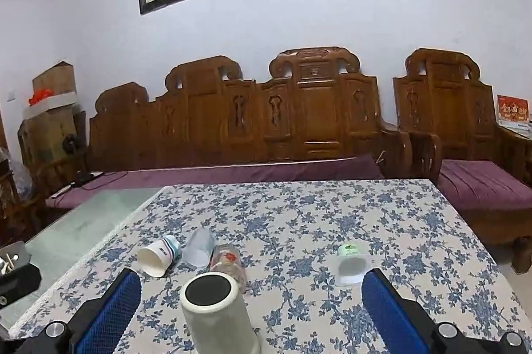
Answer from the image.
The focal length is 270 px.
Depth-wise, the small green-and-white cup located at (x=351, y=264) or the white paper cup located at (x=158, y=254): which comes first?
the small green-and-white cup
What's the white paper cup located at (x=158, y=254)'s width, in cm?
6.6 centimetres
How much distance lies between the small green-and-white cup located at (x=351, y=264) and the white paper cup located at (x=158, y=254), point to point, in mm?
366 millimetres
